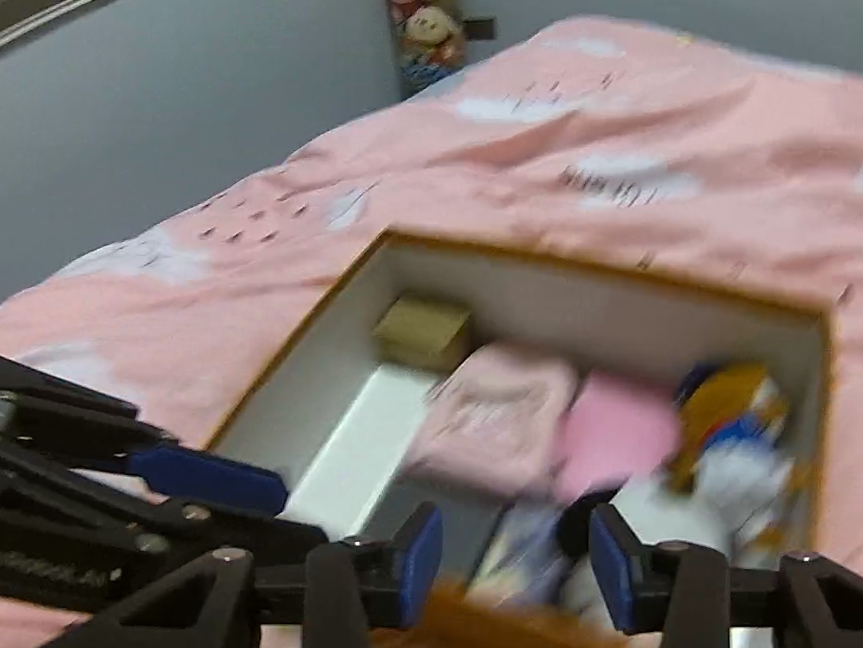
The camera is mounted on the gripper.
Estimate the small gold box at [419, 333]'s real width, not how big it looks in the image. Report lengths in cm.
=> around 6.7 cm
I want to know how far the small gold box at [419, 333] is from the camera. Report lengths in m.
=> around 0.405 m
